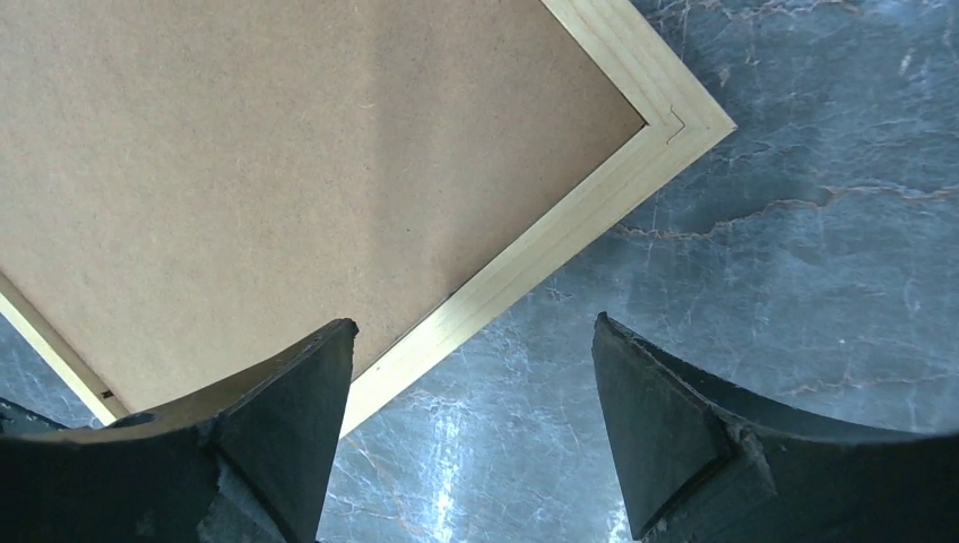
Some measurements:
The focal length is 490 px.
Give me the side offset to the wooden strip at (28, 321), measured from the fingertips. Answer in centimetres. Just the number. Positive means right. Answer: -25.4
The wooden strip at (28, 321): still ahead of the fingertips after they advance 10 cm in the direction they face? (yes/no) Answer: No.
